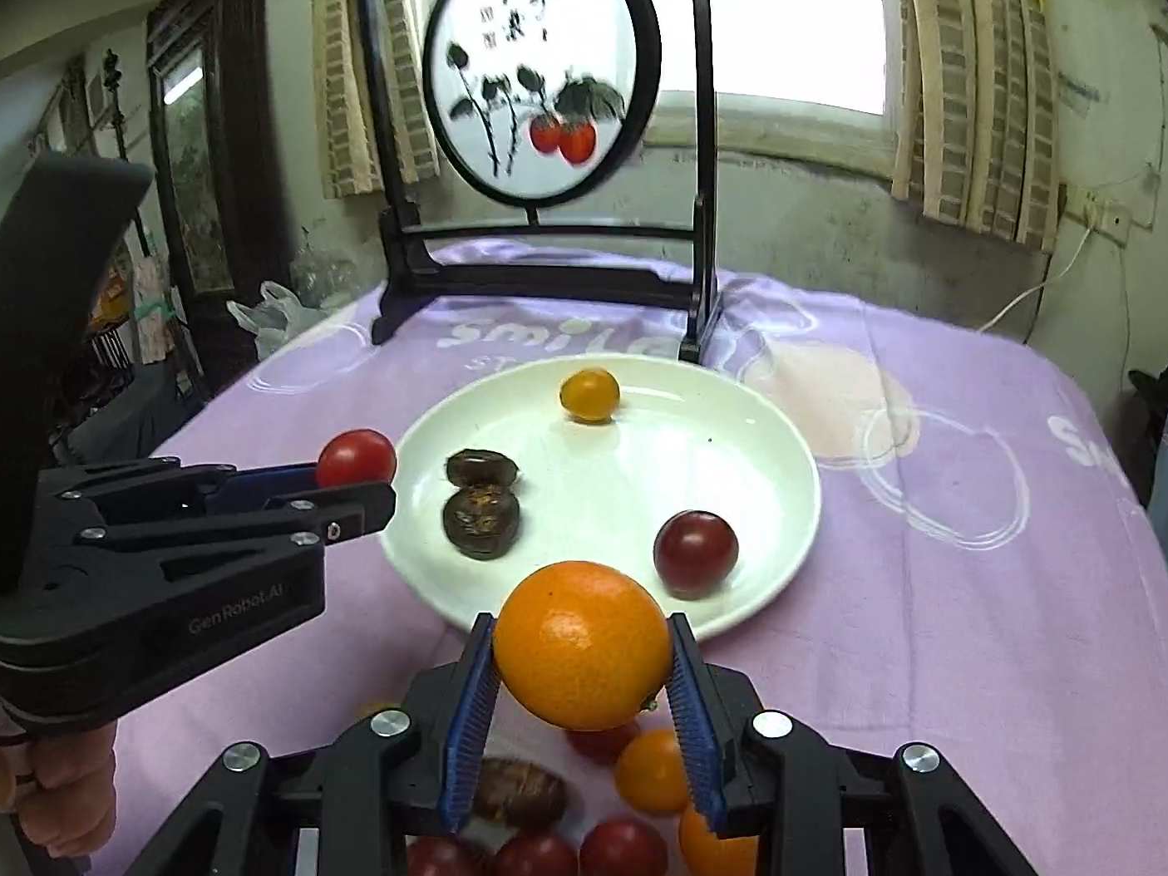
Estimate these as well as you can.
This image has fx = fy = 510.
Prompt: Would the orange near x=582, y=645 make it through a 2cm-wide passage?
[1] No [2] Yes
Response: [1]

Prompt: Can you tell how far the orange near x=582, y=645 is from the camera?
[1] 18cm [2] 5cm [3] 10cm [4] 33cm
Response: [3]

